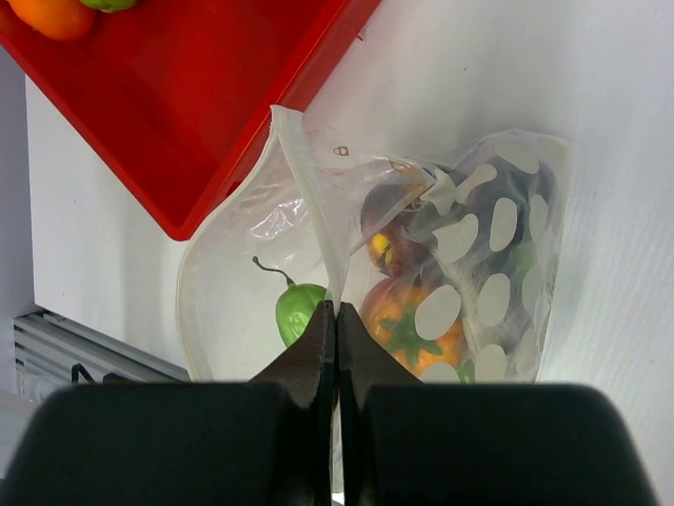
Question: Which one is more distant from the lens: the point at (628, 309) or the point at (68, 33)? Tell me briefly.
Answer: It would be the point at (68, 33).

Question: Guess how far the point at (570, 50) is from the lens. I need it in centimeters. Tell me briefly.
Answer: Looks like 29.6 centimetres.

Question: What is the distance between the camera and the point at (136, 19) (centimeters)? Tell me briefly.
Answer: Approximately 44.2 centimetres.

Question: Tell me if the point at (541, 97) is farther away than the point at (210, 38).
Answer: No.

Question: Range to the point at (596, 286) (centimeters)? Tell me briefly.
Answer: Approximately 31.6 centimetres.

